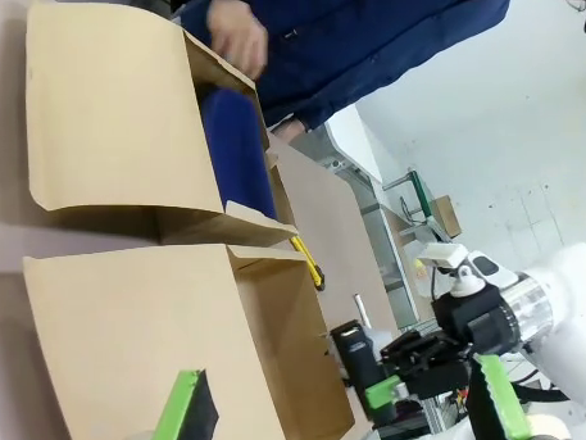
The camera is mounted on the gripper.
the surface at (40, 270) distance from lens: 28 cm.
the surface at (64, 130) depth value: 35 cm.
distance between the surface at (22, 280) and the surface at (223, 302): 17 cm.
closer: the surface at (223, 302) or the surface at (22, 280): The surface at (22, 280).
